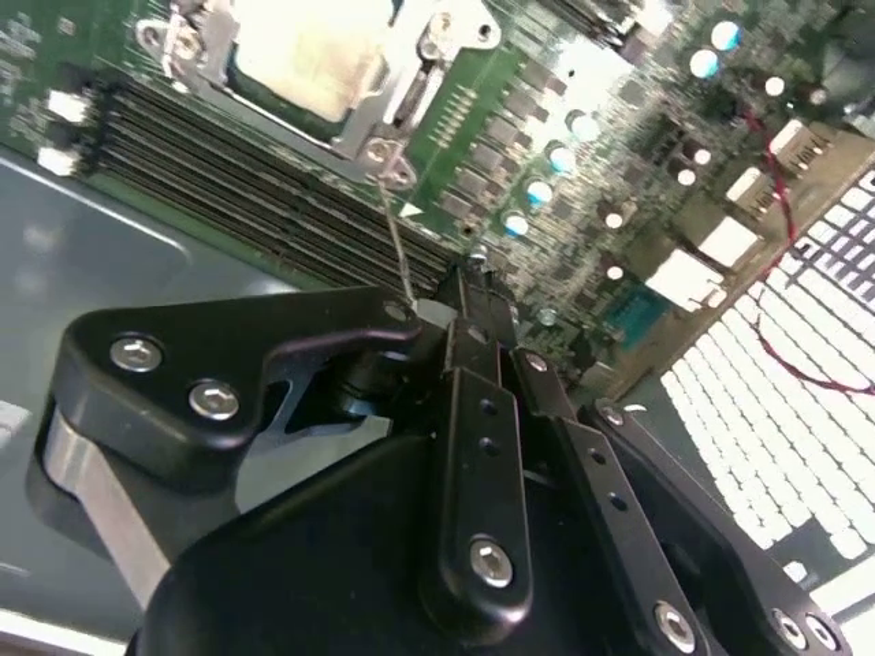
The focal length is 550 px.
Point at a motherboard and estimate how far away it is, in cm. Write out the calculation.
Location: (572, 144)
Edge pixels: (115, 197), (837, 197)
Span in the image = 837 − 115 = 722 px
True span ≈ 24.9 cm
Depth = focal length × true span ÷ span in the image = 550 × 24.9 ÷ 722 = 19.0 cm
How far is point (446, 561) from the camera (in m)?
0.060
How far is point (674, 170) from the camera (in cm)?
19.1
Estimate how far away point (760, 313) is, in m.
0.174
